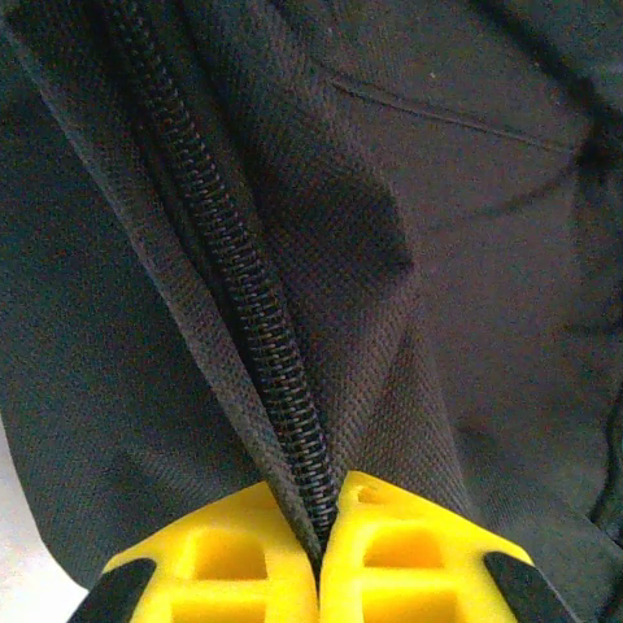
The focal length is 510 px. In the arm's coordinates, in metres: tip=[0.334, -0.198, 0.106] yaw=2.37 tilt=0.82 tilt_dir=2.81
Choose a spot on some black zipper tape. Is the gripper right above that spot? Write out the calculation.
Black zipper tape: pixel (226, 260)
Going straight down, the gripper lands at: (212, 446)
Error right in the image ~ -0.016 m (as if seen from straight overhead; perspective puts the point's pixel right of the landing spot)
Error up in the image ~ 0.045 m
Image right, in the arm's axes = (cos(yaw), sin(yaw)) = (cos(2.37), sin(2.37)) = (-0.717, 0.697)
Image up, in the arm's axes = (-sin(yaw), cos(yaw)) = (-0.697, -0.717)
Move = error right * image right + error up * image up = -0.016 * (-0.717, 0.697) + 0.045 * (-0.697, -0.717) = (-0.020, -0.043) m
Goal = tip + move = (0.334, -0.198) + (-0.020, -0.043) = (0.314, -0.241) m
Length of the move = sqrt((-0.020)**2 + (-0.043)**2) = 0.047 m
Lined up (within 0.02 m)? 0.047 >= 0.02, so no
